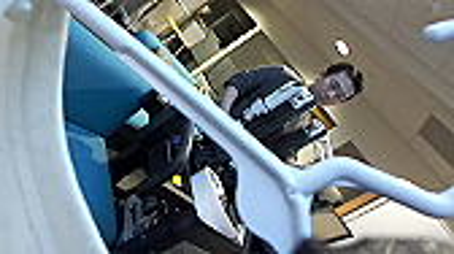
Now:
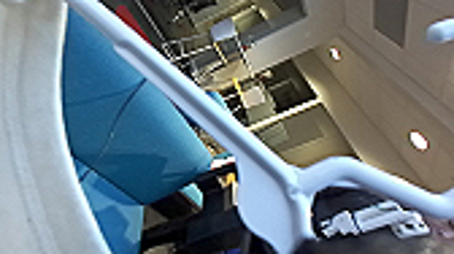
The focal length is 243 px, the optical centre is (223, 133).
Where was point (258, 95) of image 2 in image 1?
[197, 32]
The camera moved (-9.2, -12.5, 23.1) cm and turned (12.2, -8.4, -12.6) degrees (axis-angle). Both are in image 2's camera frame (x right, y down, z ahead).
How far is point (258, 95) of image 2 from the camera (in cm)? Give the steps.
In image 1: (197, 32)
Lens distortion: small
Corrected for the turn = (197, 32) rotated by (-12.2, 8.4, 12.6) degrees = (249, 89)
Shift in x = 249 - 258 = -9 px, too small to triangulate
Depth by eye ≈ 378.0 cm
